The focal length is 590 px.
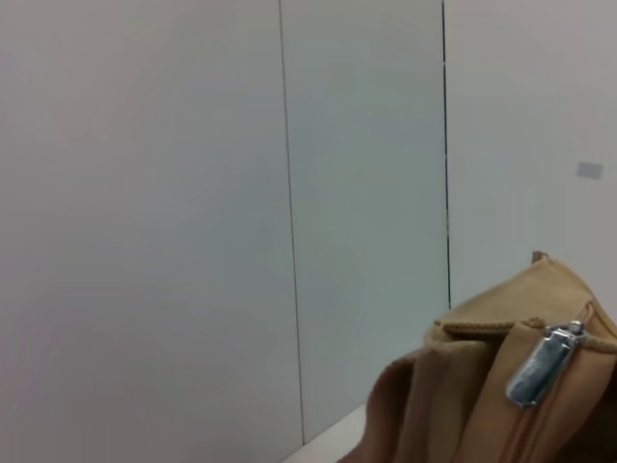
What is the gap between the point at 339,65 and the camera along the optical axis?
0.630 metres

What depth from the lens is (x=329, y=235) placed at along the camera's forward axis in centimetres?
63.5

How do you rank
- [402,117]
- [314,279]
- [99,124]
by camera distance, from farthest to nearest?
[402,117], [314,279], [99,124]

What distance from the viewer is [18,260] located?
36.8 centimetres

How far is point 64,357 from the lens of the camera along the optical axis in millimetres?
398

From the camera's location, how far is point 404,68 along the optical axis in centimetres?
76.1

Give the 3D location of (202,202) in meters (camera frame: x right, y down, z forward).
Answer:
(-0.081, -0.026, 0.480)

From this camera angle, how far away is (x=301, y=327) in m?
0.609

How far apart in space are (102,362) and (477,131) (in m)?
0.644

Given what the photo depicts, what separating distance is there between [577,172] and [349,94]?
364mm

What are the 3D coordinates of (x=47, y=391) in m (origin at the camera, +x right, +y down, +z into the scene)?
(-0.168, 0.104, 0.391)

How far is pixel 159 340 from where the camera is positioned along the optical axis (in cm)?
46.0

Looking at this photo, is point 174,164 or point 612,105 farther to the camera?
point 612,105

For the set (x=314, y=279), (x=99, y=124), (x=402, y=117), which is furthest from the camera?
(x=402, y=117)

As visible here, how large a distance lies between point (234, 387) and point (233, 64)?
0.935 feet

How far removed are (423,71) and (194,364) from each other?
0.527m

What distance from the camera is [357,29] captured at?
0.656 meters

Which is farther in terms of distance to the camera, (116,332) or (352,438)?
(352,438)

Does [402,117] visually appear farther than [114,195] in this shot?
Yes

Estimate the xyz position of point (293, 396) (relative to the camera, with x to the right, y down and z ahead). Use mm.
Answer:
(-9, 168, 606)

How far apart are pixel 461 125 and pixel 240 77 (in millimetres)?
472

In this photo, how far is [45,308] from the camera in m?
0.385

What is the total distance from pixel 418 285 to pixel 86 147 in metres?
0.556
